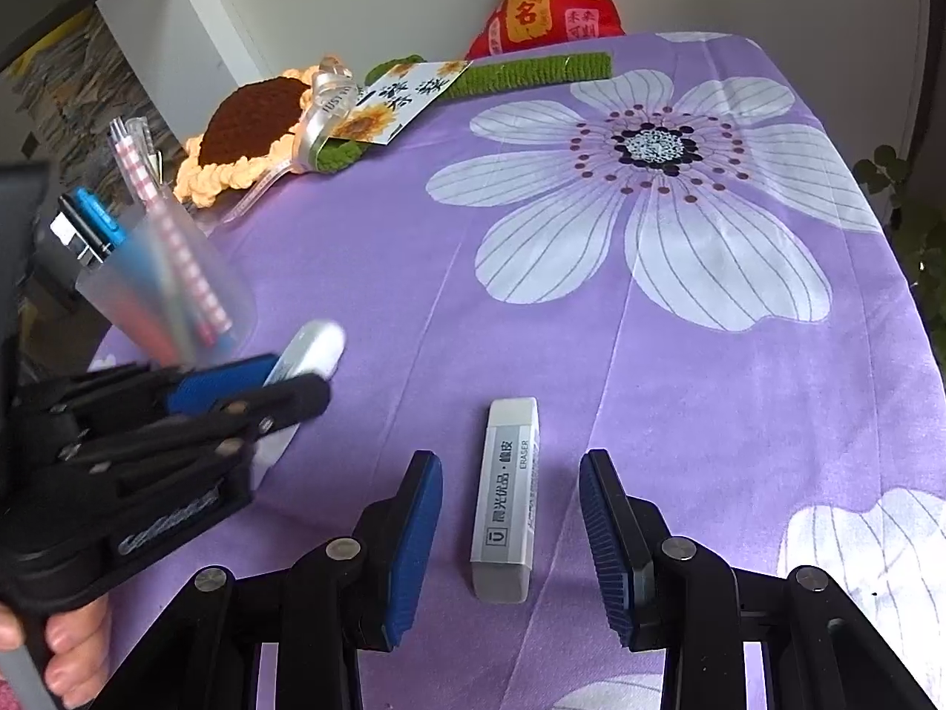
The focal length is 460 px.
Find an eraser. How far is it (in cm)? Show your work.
Location: (506, 498)
Edges: (477, 497), (536, 502)
Apparent size = sqrt((536 - 477)^2 + (502 - 497)^2) = 59 px
Real size: about 1.7 cm
Distance from the camera = focal length * real size / apparent size = 460 * 1.7 / 59 = 13.3 cm
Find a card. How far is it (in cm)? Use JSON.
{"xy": [398, 108], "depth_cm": 29.6}
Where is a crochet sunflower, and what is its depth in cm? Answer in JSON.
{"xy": [250, 134], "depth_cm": 31.5}
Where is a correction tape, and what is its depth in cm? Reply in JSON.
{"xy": [309, 353], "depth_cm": 17.6}
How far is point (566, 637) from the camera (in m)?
0.107
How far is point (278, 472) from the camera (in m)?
0.166
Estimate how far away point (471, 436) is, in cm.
15.5
